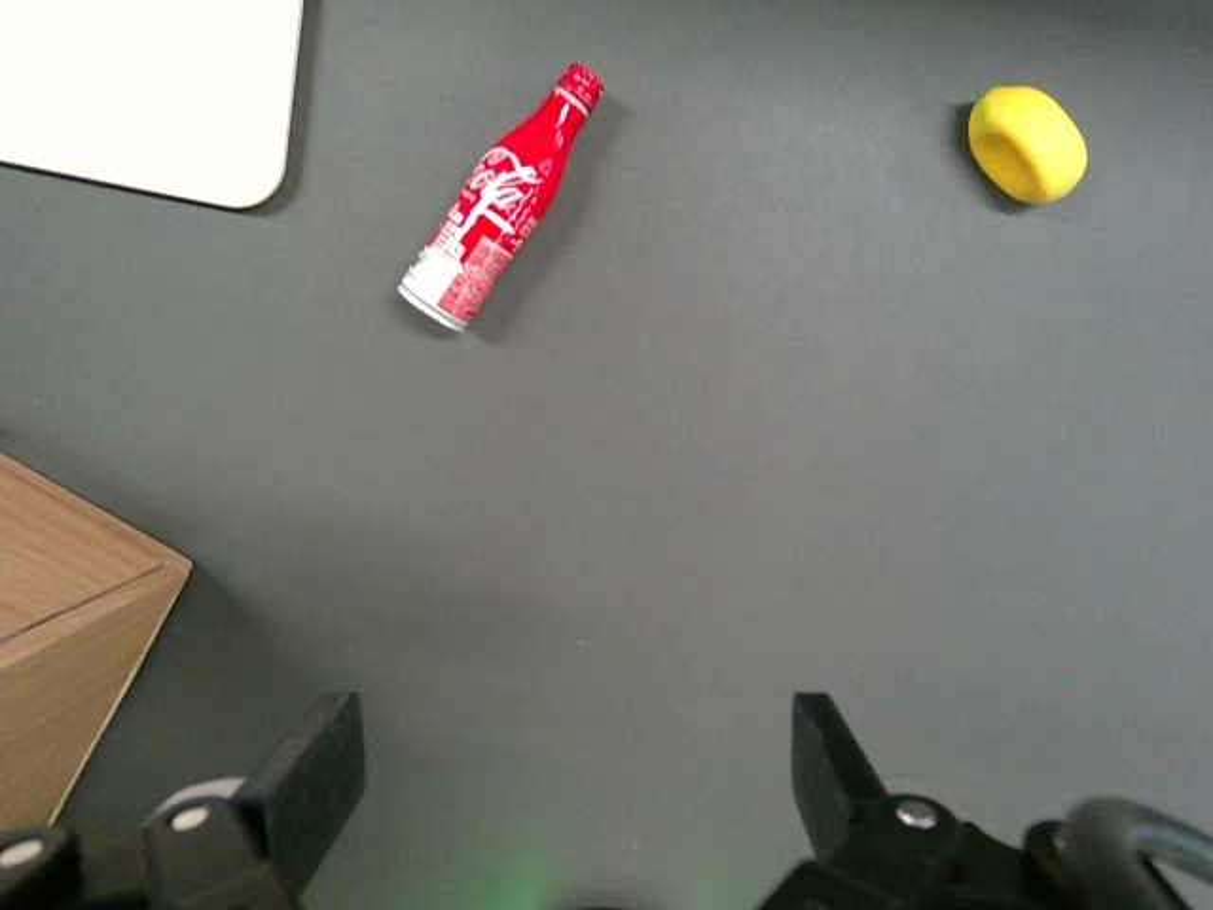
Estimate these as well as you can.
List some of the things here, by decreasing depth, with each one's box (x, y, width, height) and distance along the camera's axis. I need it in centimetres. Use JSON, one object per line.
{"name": "yellow lemon", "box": [969, 85, 119, 118], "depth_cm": 46.7}
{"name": "red bottle", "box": [398, 63, 205, 269], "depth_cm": 45.9}
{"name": "wooden box", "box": [0, 455, 191, 377], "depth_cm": 43.9}

